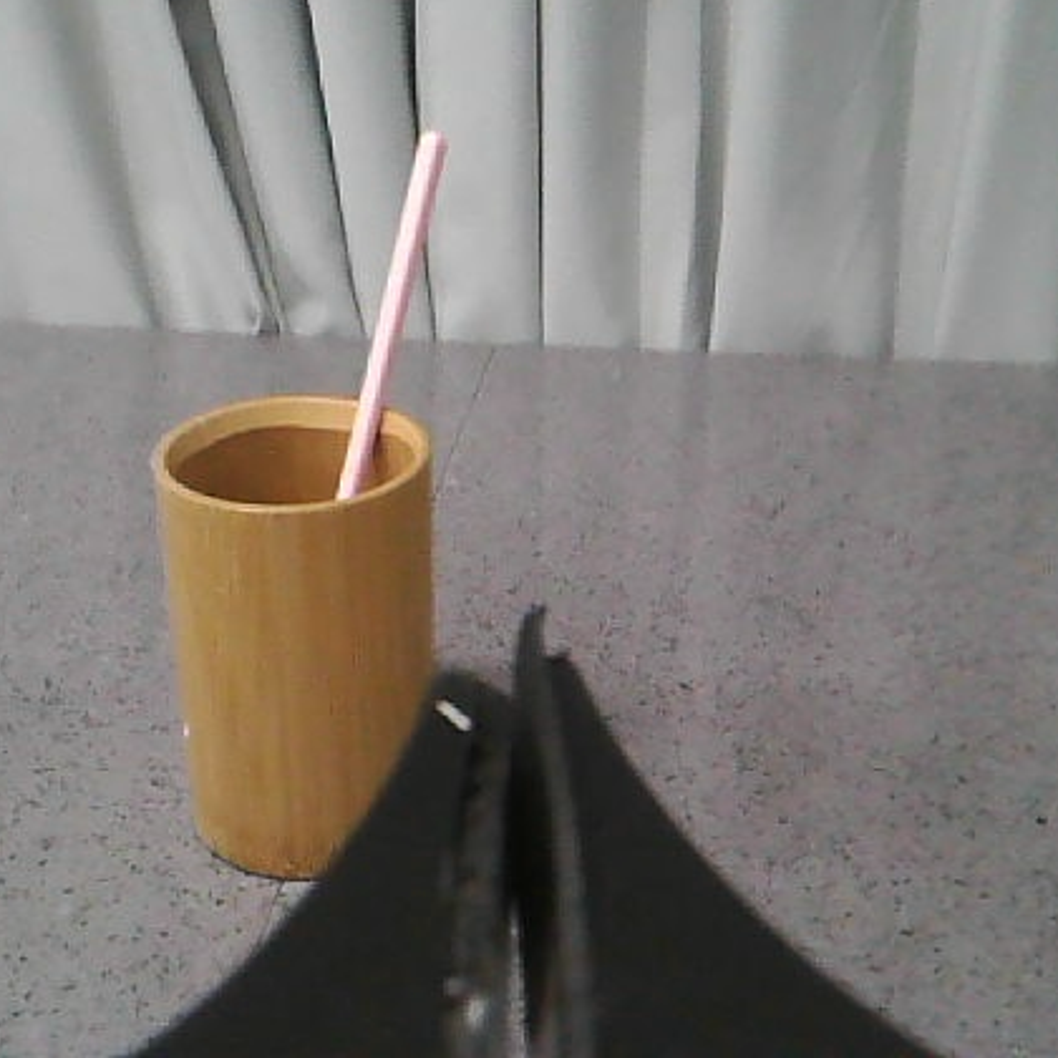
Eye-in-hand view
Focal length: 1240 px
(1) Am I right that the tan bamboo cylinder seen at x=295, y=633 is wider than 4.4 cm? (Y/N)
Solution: Y.
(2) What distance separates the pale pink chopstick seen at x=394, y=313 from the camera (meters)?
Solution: Roughly 0.375 m.
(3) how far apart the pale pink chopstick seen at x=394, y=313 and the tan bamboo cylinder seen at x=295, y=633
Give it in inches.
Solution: Roughly 3.9 in.
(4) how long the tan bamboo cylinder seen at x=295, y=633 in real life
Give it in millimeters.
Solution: Roughly 149 mm.
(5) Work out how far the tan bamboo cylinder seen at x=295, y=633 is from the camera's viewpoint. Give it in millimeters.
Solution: Roughly 347 mm.
